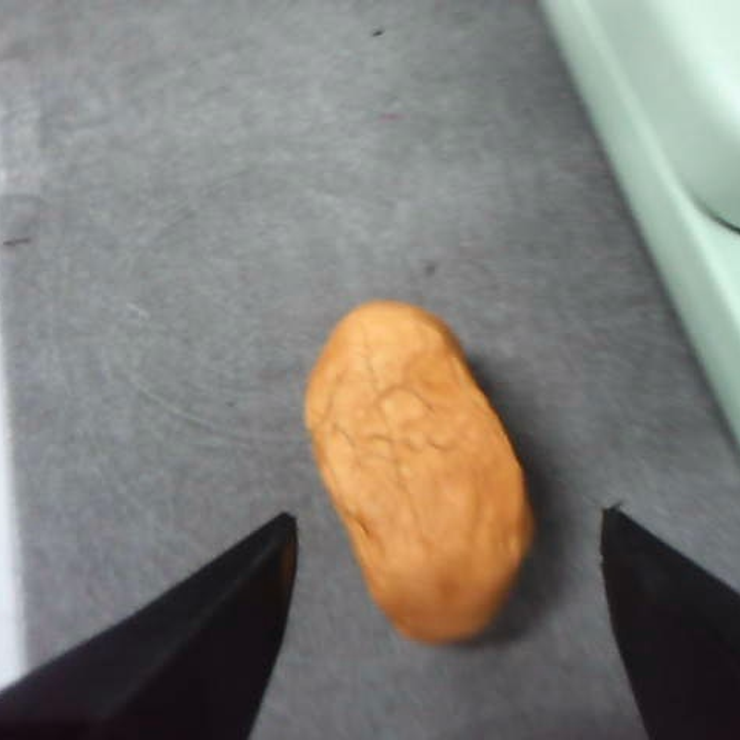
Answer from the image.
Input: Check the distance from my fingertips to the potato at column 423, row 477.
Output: Distance is 1.9 inches.
